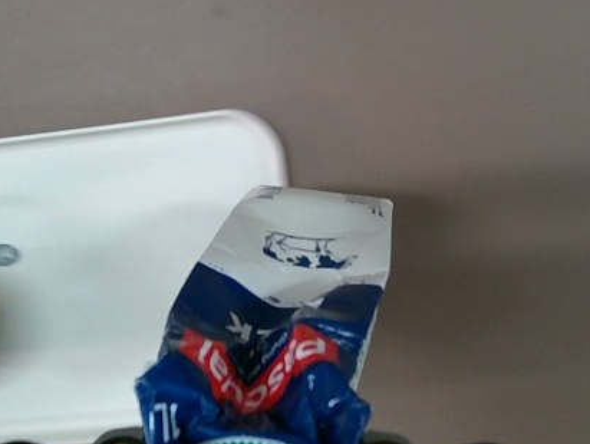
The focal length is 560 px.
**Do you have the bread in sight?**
nope

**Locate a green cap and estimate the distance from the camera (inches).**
not in this picture

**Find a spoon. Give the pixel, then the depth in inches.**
not found

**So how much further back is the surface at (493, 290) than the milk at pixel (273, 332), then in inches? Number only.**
8.7

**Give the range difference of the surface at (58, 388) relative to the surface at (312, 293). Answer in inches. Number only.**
8.7

